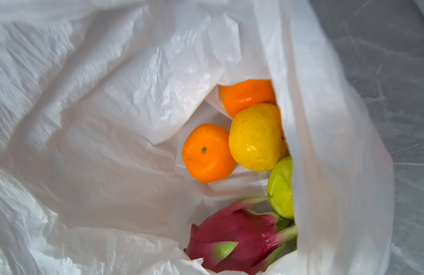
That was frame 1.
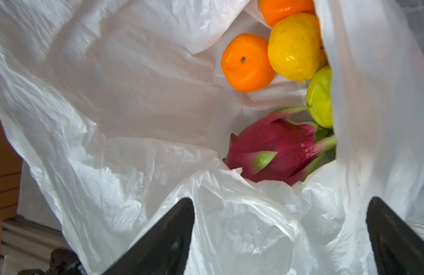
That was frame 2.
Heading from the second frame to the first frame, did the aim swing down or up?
up
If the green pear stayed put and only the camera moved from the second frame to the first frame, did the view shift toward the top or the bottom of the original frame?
the top
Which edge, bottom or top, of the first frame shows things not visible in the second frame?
top
